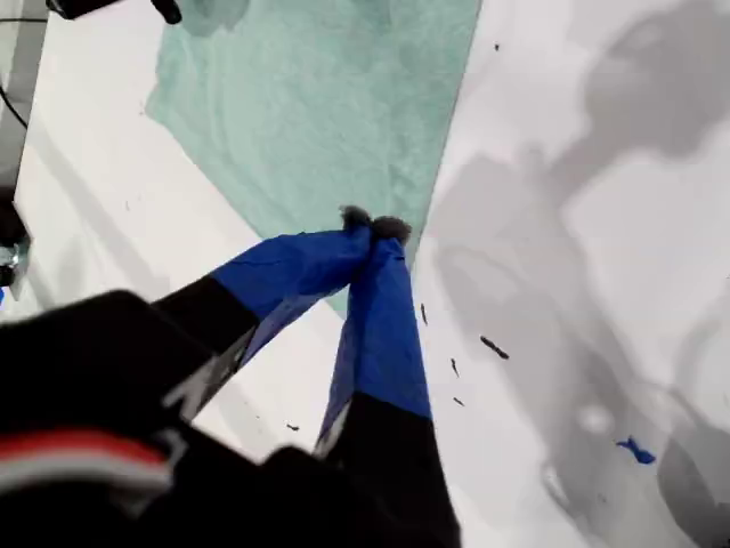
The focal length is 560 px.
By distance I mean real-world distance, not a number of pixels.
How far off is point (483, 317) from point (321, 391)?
12.3 centimetres

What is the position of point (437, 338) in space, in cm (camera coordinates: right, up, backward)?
(4.0, -3.3, -29.4)

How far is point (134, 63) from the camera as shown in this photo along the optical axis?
16.90 inches

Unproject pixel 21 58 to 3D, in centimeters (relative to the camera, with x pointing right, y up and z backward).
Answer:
(-32.0, 20.3, -53.0)

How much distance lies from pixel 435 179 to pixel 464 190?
1.7cm

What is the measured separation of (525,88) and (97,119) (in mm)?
370

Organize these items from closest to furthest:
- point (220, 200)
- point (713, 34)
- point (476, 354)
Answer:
point (713, 34) < point (476, 354) < point (220, 200)

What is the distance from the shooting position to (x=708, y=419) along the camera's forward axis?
22.3 cm

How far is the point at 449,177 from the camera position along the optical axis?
0.279m

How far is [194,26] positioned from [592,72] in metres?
0.257

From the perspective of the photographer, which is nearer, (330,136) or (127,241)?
(330,136)

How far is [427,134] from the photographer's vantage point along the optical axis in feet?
0.918

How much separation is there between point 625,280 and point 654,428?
63mm

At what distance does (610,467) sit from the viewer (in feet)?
0.813

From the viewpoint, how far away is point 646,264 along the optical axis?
230mm

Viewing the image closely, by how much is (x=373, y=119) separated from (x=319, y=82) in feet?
0.134

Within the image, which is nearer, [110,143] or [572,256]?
[572,256]

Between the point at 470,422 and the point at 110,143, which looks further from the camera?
the point at 110,143

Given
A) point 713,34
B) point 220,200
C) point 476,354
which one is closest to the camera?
point 713,34

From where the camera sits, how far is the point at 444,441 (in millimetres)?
297

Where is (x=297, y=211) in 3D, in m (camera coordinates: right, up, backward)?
(-0.040, 0.039, -0.344)

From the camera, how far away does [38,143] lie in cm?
53.5

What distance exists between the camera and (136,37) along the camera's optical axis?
42.2cm
